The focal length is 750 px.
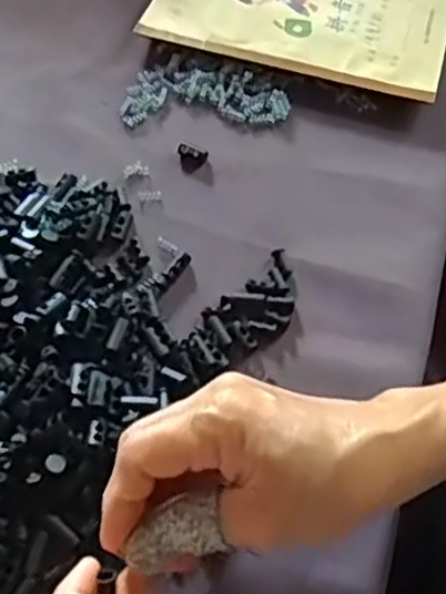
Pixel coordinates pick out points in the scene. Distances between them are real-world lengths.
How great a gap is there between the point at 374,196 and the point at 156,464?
227 millimetres

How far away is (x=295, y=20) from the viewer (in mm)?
500

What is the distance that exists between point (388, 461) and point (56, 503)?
6.30 inches

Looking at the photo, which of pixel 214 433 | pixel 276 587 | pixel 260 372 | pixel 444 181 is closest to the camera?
pixel 214 433

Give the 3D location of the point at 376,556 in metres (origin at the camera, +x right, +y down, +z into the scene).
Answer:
(0.072, 0.118, 0.364)

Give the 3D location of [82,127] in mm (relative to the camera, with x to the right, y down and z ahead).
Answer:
(-90, -109, 480)

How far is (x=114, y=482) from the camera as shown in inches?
12.29

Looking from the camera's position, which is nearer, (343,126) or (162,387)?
(162,387)

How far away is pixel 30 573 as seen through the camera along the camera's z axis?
366mm

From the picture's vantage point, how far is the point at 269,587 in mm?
363

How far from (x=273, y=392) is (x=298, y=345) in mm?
103

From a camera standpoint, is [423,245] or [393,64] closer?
[423,245]

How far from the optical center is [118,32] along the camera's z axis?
51.0 cm

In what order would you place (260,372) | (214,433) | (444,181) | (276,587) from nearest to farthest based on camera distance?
(214,433) < (276,587) < (260,372) < (444,181)

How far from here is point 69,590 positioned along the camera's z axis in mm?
321

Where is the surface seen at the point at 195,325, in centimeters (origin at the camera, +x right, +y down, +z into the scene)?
(-1.4, 1.4, 41.5)

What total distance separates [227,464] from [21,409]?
122 millimetres

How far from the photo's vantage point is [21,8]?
1.737 feet

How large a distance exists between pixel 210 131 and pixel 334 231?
0.107 metres

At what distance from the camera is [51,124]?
0.481 metres

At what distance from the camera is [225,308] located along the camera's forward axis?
418 millimetres

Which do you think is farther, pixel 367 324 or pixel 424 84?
pixel 424 84

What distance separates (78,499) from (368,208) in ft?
0.739
